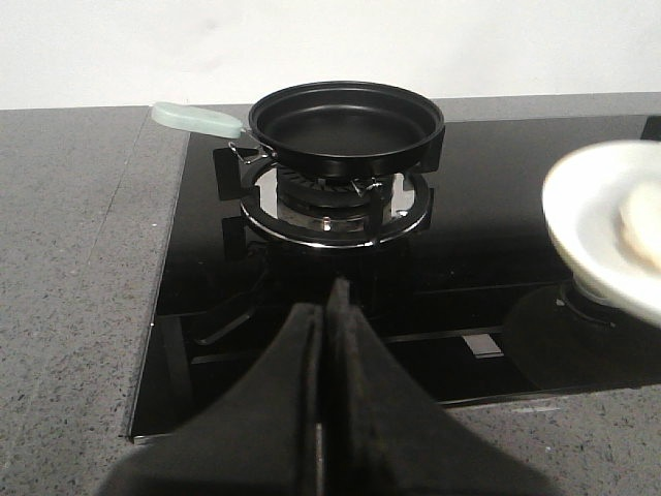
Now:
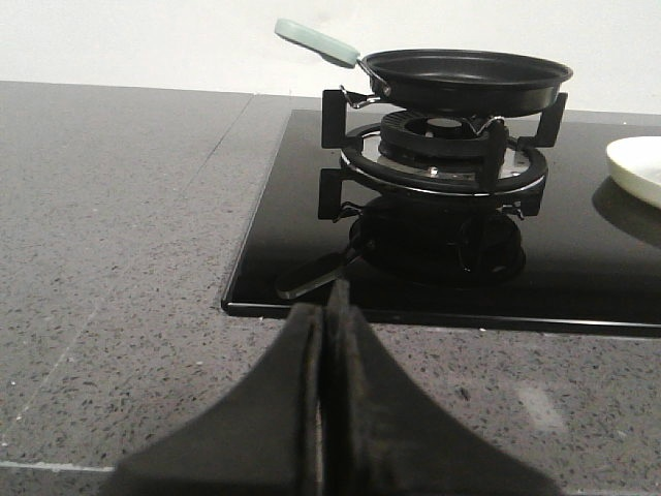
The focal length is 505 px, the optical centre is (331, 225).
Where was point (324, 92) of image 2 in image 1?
[214, 152]
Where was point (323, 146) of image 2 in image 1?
[221, 199]
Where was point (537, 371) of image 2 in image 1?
hidden
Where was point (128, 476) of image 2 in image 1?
on the gripper
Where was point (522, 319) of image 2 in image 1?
hidden
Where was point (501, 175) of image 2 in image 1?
[388, 216]
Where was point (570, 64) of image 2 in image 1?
[458, 56]
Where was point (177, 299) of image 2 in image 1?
[86, 430]
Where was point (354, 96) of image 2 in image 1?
[244, 151]
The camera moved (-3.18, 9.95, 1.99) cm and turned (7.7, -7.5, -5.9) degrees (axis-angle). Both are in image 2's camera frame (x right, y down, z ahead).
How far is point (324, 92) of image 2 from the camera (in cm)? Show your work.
Match in image 1: (214, 152)
Lens distortion: small
Corrected for the turn = (214, 152) rotated by (-7.7, 7.5, 5.9) degrees = (287, 213)
Shift in y = 213 - 92 = 121 px
Pixels from centre = 213 - 225 = -12 px
Depth = (focal length * move down - pixels from centre * move ahead) / shift = (505 * 9.95 - (-12) * 1.99) / 121 = (5024.75 - (-23.88)) / 121 = 5048.63 / 121 = 41.7 cm
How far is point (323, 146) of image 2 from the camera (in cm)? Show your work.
Match in image 1: (221, 199)
Lens distortion: small
Corrected for the turn = (221, 199) rotated by (-7.7, 7.5, 5.9) degrees = (288, 259)
Shift in y = 259 - 146 = 113 px
Pixels from centre = 259 - 225 = 34 px
Depth = (focal length * move down - pixels from centre * move ahead) / shift = (505 * 9.95 - 34 * 1.99) / 113 = (5024.75 - 67.66) / 113 = 4957.09 / 113 = 43.9 cm
